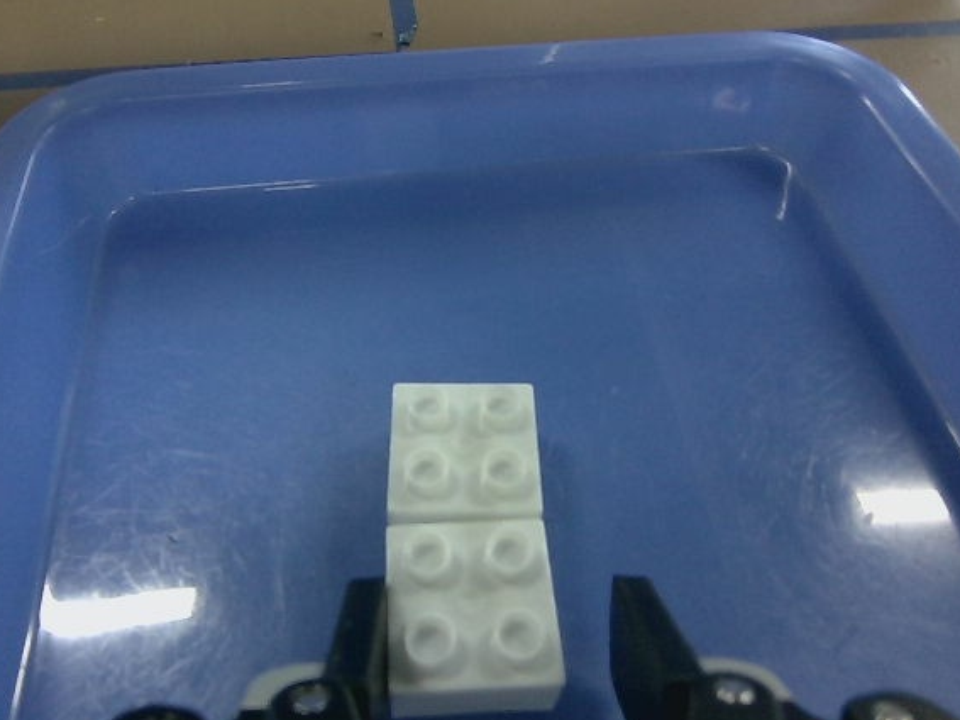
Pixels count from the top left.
To be in line with the tray at (710, 238), the fingertips should slide 0.07 metres right.
Looking down the gripper's axis, the fingertips are behind the tray at (710, 238) by 0.08 metres.
Distance from the fingertips to the block at (464, 439): 0.04 metres.
In my own camera frame, to point at the tray at (710, 238) I have to go up.
